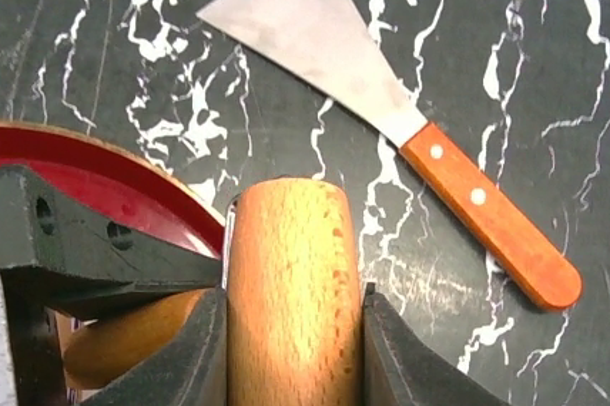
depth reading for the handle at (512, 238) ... 307 mm
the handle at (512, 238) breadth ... 26 mm
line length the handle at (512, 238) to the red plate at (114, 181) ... 198 mm
